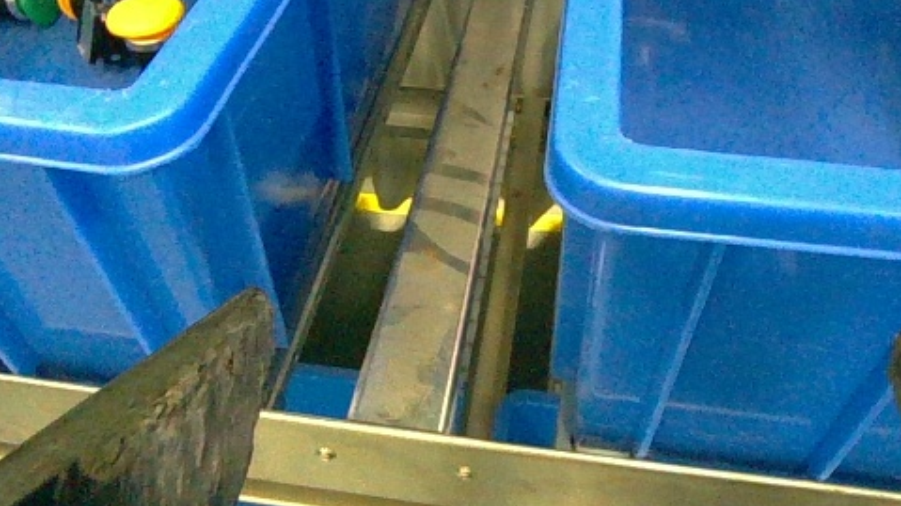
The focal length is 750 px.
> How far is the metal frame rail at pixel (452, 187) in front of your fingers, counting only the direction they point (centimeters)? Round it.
24 centimeters ahead.
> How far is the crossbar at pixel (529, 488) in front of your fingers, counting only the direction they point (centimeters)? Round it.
10 centimeters ahead.
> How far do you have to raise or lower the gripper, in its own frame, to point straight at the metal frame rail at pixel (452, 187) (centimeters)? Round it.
The TCP, moving up or down in the end effector's frame to center on the metal frame rail at pixel (452, 187), needs to go 13 centimeters down.
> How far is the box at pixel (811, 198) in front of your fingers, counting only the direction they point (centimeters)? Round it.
7 centimeters ahead.
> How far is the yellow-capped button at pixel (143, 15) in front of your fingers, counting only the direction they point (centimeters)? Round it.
36 centimeters ahead.
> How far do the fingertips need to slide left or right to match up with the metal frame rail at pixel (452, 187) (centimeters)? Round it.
Close to 4 centimeters to the left.
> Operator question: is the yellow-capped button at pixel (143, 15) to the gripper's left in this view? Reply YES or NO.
YES.
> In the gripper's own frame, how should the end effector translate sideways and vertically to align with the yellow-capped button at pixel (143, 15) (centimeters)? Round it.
Go 23 centimeters to the left and 8 centimeters down.
